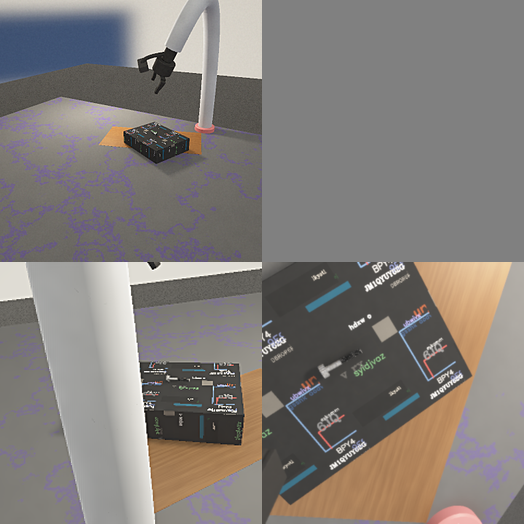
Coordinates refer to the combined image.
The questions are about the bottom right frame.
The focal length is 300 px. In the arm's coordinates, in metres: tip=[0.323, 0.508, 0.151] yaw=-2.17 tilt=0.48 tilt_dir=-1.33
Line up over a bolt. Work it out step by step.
Bolt: at (336, 364)
Spot straight below the gripper: (349, 360)
Gap right in the image ~ -0.011 m
Gap up in the image ~ -0.002 m
Image right, in the arm's axes = (cos(yaw), sin(yaw)) = (cos(-2.17), sin(-2.17)) = (-0.564, -0.826)
Image up, in the arm's axes = (-sin(yaw), cos(yaw)) = (0.826, -0.564)
Move = gap right * image right + gap up * image up = -0.011 * (-0.564, -0.826) + (-0.002) * (0.826, -0.564) = (0.005, 0.010) m
Goal = tip + move = (0.323, 0.508) + (0.005, 0.010) = (0.328, 0.518) m
Distance to move = sqrt(0.005**2 + 0.010**2) = 0.011 m
Lined up before the move (within 0.02 m)? 0.011 < 0.02, so yes
